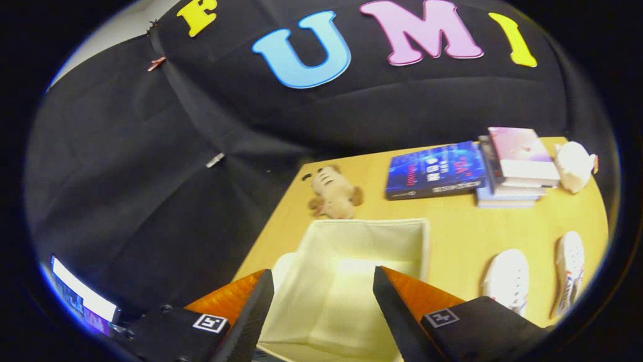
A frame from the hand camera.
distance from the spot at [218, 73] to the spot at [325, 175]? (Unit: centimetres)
The spot at [218, 73] and the spot at [325, 175] are 74.3 cm apart.

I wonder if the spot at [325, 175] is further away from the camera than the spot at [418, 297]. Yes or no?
yes

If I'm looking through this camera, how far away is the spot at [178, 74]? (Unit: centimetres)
From the look of it, the spot at [178, 74] is 74.9 cm from the camera.

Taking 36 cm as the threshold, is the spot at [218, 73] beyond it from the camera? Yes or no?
yes

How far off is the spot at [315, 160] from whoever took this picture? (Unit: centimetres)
The distance between the camera and the spot at [315, 160] comes out to 94.7 cm.

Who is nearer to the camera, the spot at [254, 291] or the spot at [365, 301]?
In the comparison between the spot at [254, 291] and the spot at [365, 301], the closer to the camera is the spot at [254, 291].

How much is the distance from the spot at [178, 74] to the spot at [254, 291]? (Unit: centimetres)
The distance from the spot at [178, 74] to the spot at [254, 291] is 123.1 cm.

